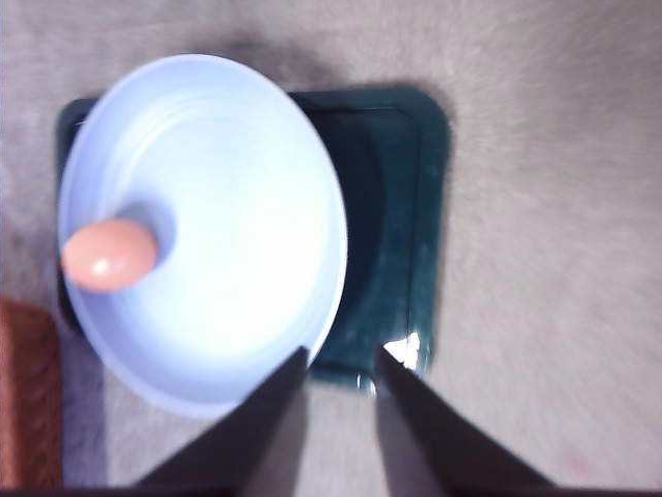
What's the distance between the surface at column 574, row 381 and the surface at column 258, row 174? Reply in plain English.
The straight-line distance between the surface at column 574, row 381 and the surface at column 258, row 174 is 19.4 centimetres.

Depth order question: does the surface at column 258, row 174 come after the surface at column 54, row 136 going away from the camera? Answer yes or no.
no

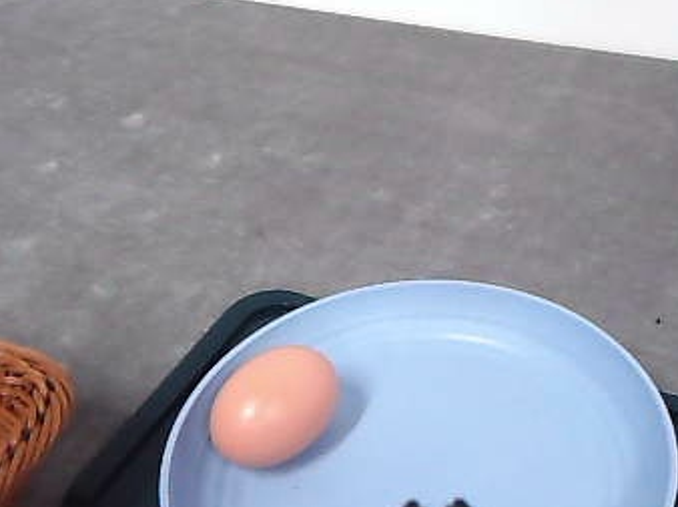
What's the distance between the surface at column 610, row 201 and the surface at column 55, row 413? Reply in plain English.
The straight-line distance between the surface at column 610, row 201 and the surface at column 55, row 413 is 33.3 centimetres.

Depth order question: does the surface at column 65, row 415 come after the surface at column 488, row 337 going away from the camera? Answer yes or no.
no

